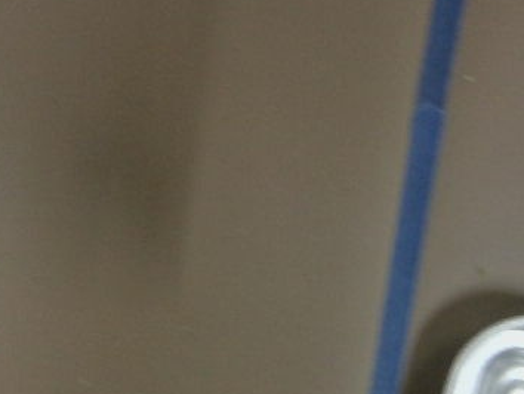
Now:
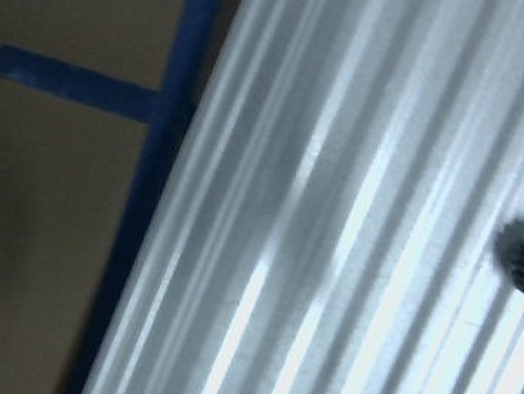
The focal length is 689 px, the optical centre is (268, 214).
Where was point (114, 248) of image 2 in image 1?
out of view
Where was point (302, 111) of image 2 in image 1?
out of view
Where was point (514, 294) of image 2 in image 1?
out of view
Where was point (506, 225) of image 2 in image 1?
out of view
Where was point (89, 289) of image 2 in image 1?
out of view
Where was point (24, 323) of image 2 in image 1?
out of view
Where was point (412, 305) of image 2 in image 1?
out of view
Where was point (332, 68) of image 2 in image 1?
out of view
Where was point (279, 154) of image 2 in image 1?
out of view
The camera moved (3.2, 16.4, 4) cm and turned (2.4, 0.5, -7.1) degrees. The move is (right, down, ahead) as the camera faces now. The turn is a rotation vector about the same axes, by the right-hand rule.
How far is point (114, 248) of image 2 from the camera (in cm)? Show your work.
In image 1: out of view, so can't triangulate
Estimated depth ≈ 20.5 cm
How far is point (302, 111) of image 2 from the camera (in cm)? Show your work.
In image 1: out of view, so can't triangulate
Estimated depth ≈ 19.9 cm
